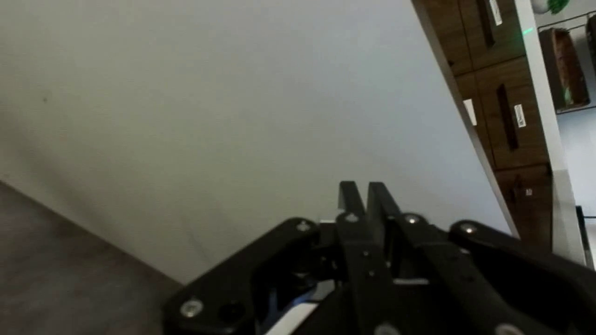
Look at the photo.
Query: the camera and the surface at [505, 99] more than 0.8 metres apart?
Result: Yes
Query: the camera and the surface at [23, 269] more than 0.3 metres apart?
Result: Yes
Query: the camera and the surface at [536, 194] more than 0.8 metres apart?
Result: Yes
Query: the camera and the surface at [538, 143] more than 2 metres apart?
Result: No
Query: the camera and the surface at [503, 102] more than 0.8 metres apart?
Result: Yes
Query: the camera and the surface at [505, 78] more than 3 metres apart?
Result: No
